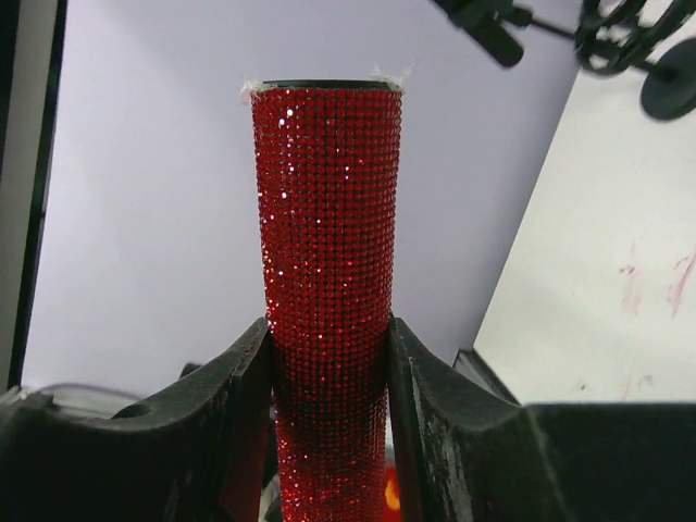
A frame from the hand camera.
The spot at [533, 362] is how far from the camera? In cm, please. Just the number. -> 74.1
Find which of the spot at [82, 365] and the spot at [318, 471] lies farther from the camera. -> spot at [82, 365]
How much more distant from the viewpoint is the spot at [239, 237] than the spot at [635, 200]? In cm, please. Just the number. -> 27.9
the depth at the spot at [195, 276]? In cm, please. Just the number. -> 89.4
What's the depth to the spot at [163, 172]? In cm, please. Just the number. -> 83.7
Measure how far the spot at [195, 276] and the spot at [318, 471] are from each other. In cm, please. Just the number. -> 82.3
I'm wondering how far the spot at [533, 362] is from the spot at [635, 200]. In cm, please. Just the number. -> 31.0
